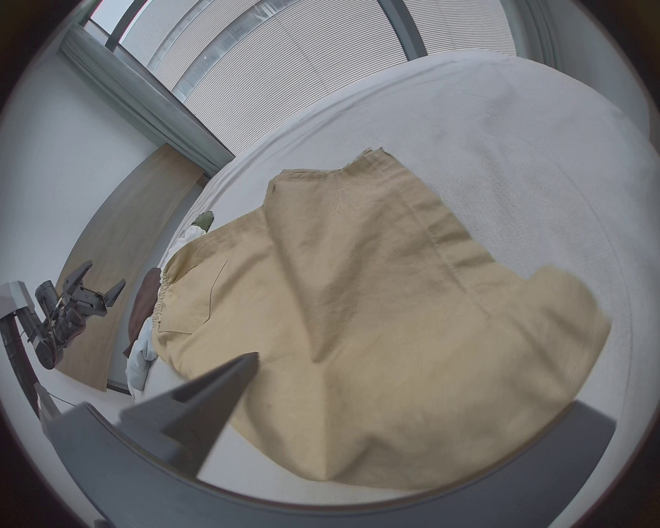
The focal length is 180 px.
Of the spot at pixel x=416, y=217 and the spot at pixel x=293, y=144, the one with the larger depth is the spot at pixel x=293, y=144.
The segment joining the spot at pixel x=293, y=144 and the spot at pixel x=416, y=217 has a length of 0.41 m.
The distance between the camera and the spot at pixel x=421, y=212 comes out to 0.12 m.
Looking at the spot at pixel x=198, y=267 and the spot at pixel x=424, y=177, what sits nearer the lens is the spot at pixel x=424, y=177.
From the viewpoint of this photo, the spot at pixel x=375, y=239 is 0.12 m away.
